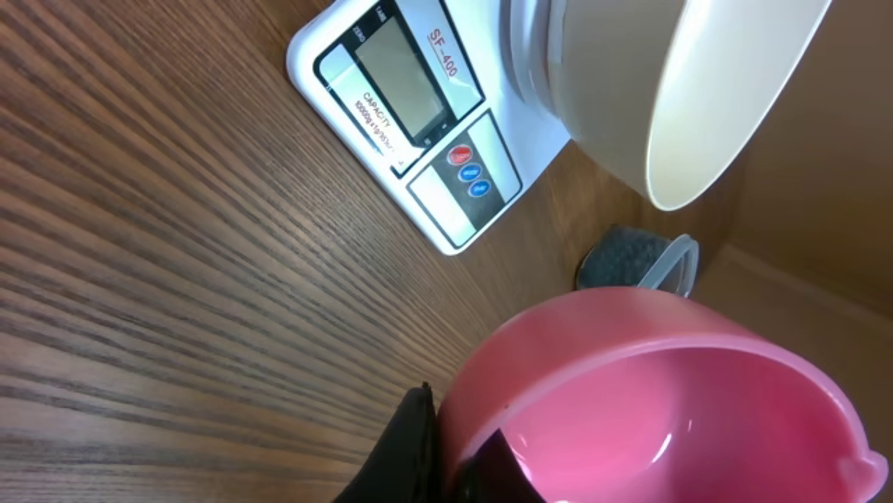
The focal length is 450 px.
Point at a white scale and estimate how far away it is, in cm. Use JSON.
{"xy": [398, 71], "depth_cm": 17.7}
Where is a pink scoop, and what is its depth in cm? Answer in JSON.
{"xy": [652, 407], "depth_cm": 9.9}
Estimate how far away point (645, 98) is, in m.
0.15
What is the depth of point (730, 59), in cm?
24.6
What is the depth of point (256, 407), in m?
0.24
